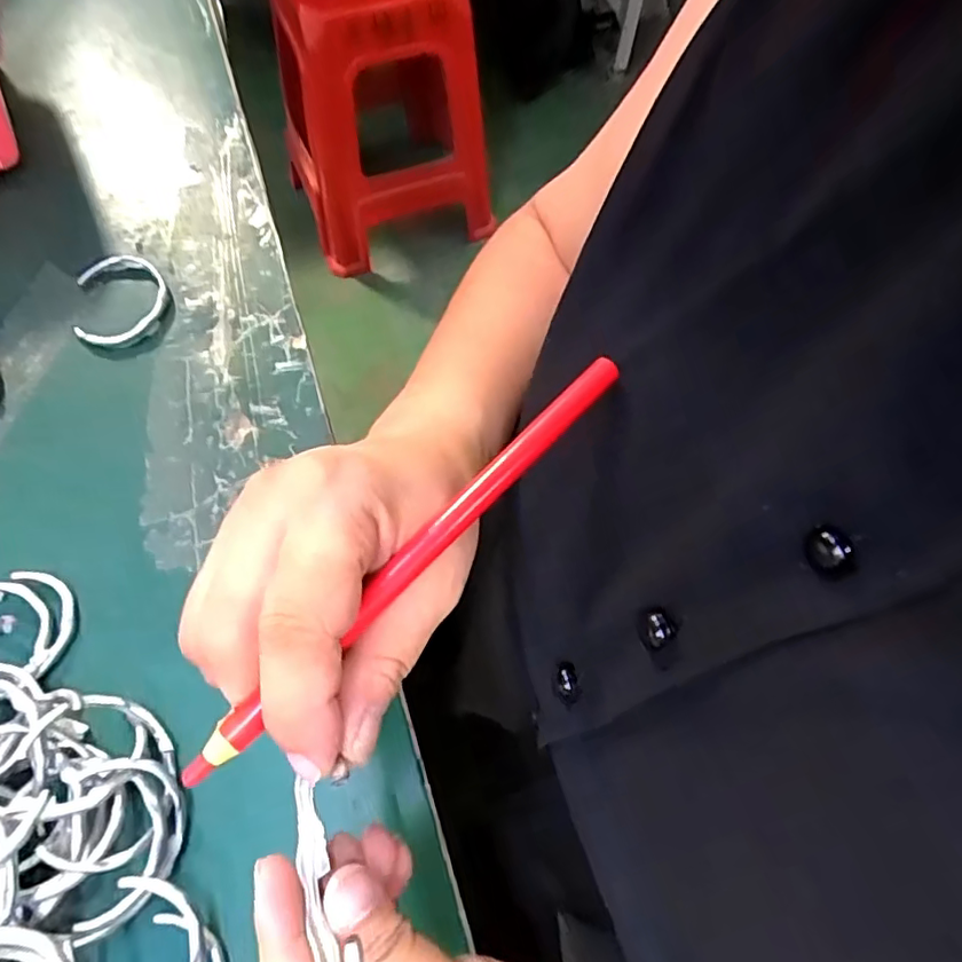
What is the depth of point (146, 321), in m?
0.388
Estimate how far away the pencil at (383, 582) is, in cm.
18.1
